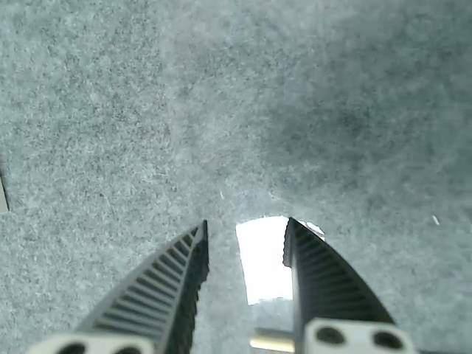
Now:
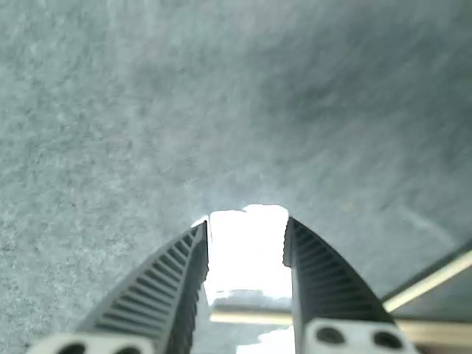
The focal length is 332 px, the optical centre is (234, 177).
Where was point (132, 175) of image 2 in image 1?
[167, 166]
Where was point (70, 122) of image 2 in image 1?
[103, 103]
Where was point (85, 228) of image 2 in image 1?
[112, 222]
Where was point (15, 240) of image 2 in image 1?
[38, 230]
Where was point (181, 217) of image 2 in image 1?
[220, 218]
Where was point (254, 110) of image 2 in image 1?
[315, 94]
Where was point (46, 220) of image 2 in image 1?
[72, 210]
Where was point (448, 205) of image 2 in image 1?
out of view
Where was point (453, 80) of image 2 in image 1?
out of view
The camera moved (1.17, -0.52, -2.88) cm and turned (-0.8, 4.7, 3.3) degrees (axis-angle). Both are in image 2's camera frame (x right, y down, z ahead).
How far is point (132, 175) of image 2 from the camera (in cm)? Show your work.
In image 1: (167, 166)
Lens distortion: small
Without the rotation = (167, 166) rotated by (0.8, -4.7, -3.3) degrees = (137, 166)
Disparity in y = 166 - 175 = -9 px, too small to triangulate
Depth ≈ 21.4 cm
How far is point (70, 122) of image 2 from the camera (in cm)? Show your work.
In image 1: (103, 103)
Lens distortion: small
Without the rotation = (103, 103) rotated by (0.8, -4.7, -3.3) degrees = (66, 104)
Disparity in y = 104 - 122 = -18 px
Pixels from centre = 104 - 177 = -73 px
Depth = (focal length × move down - pixels from centre × move ahead) / disparity = (332 × (-0.52) - (-73) × (-2.88)) / (-18) = (-172.64 - 210.24) / (-18) = -382.88 / (-18) = 21.3 cm
